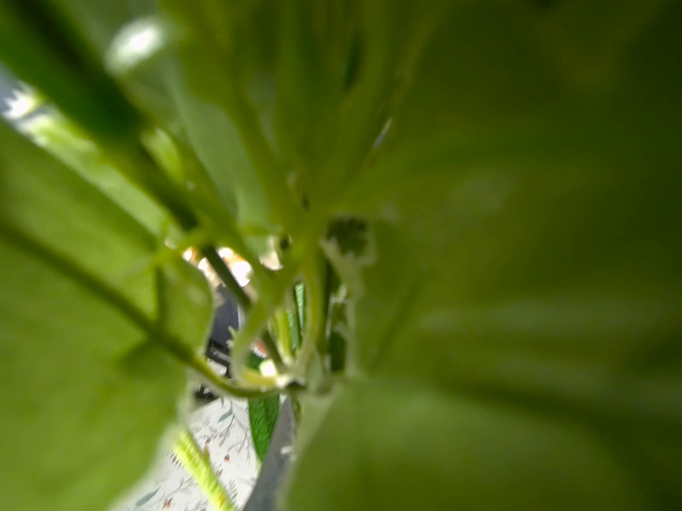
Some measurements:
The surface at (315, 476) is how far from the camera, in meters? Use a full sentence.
The distance between the lens and the surface at (315, 476) is 0.065 m.
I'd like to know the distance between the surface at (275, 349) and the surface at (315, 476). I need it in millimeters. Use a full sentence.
The surface at (315, 476) lies at a distance from the surface at (275, 349) of about 44 mm.
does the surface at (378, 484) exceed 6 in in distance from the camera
no
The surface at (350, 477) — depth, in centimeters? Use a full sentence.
From where the picture was taken, the surface at (350, 477) is about 6.5 cm away.
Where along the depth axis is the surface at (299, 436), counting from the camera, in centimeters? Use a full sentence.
The camera sees the surface at (299, 436) at a depth of 7.6 cm.
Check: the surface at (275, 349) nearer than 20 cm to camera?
yes
